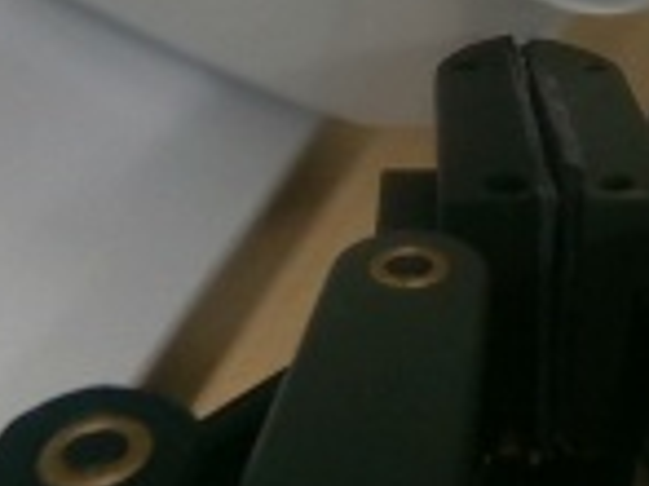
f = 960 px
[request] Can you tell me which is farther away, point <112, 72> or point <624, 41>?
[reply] Point <624, 41>
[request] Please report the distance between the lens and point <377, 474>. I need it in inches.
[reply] 2.2 inches
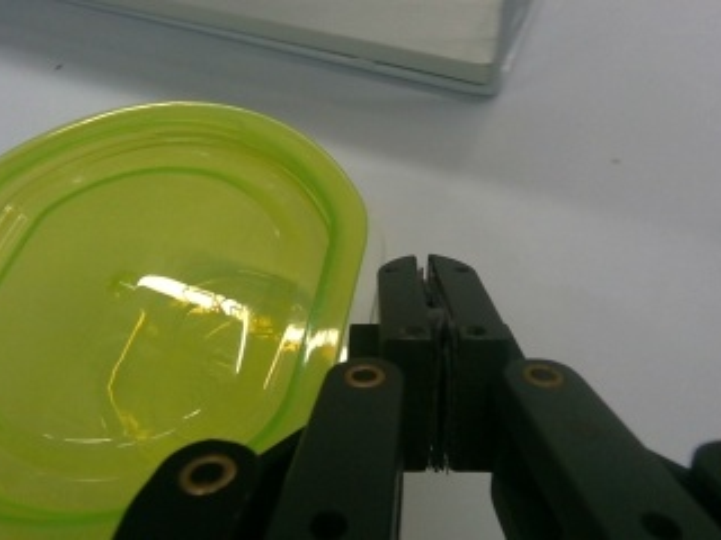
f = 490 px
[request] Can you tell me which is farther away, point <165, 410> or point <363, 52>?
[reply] Point <363, 52>
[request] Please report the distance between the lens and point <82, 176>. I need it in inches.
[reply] 7.5 inches
